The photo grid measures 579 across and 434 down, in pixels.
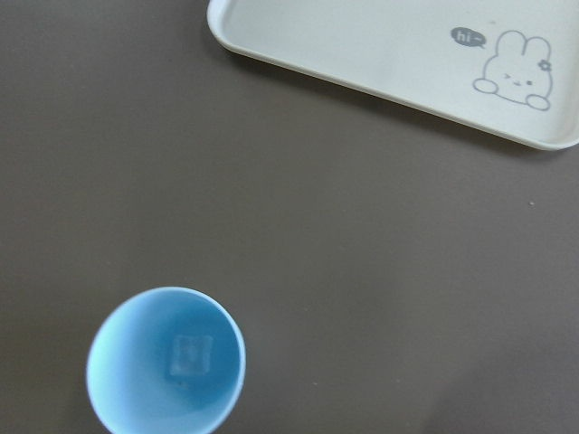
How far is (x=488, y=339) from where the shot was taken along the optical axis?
28.3 centimetres

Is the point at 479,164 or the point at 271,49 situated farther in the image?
the point at 271,49

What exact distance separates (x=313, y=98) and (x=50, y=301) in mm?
242

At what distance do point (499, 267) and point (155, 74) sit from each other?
29.7 cm

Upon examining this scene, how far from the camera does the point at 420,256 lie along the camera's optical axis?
0.296 metres

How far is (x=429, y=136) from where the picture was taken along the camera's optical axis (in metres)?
0.317

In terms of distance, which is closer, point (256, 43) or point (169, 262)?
point (169, 262)

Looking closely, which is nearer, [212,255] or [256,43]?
[212,255]

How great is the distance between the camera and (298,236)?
30.1 centimetres

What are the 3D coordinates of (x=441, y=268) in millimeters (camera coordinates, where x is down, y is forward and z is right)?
(37, 294, 106)

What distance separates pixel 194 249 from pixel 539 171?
26.0 cm

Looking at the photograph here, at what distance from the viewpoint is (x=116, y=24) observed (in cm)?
34.4

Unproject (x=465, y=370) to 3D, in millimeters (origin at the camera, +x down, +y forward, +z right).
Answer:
(103, 278, 116)

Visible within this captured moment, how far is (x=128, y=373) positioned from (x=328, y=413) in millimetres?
129

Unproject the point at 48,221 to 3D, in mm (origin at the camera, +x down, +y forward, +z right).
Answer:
(5, 305, -177)

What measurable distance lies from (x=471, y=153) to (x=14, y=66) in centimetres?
36.7

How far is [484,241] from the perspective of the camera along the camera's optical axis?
0.298 metres

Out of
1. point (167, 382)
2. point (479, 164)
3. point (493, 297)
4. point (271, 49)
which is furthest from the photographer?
point (271, 49)

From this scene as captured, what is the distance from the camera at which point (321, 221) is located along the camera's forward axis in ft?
0.994

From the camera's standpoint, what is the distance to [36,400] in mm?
277

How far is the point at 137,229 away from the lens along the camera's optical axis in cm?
30.3

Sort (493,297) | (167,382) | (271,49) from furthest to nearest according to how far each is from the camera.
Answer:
(271,49) > (493,297) > (167,382)

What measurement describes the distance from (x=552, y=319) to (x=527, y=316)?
0.055ft
